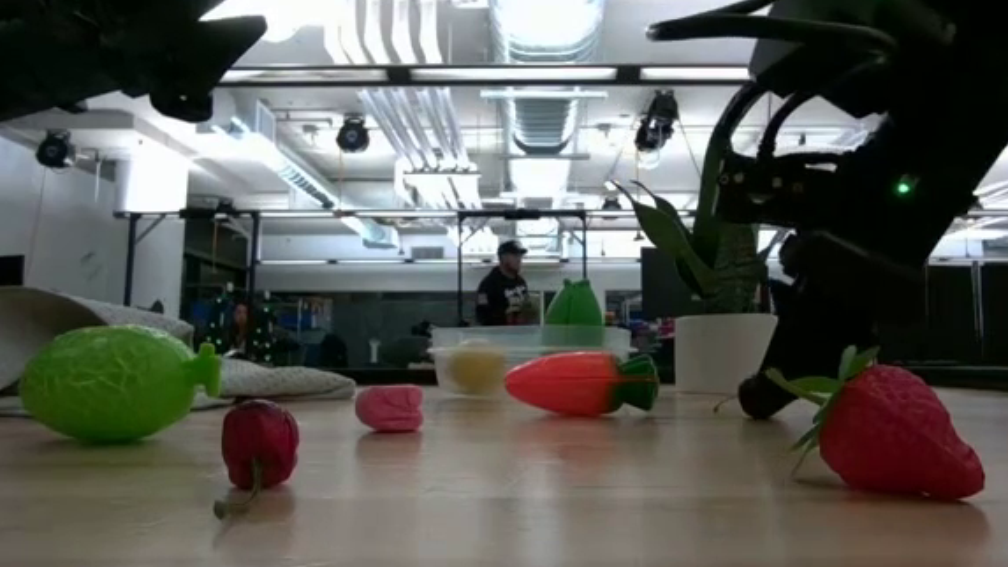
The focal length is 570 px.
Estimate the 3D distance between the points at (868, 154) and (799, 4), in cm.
7.9
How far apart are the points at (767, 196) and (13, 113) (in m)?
0.47
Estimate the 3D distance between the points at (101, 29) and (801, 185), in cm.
39.1
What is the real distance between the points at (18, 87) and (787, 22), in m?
0.44
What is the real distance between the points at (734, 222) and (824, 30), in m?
0.13
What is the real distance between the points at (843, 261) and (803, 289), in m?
0.02
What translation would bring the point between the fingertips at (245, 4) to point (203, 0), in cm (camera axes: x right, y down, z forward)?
-1.0, 1.4, -3.2
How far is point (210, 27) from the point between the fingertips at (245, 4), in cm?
4.4
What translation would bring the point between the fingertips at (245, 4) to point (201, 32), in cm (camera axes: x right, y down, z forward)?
-4.4, 0.8, 2.4
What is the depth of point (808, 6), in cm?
24.8
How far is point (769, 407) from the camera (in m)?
0.30
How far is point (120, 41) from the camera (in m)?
0.33
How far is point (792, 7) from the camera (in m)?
0.26
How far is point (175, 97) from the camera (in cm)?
43.3
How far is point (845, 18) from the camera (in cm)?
23.8
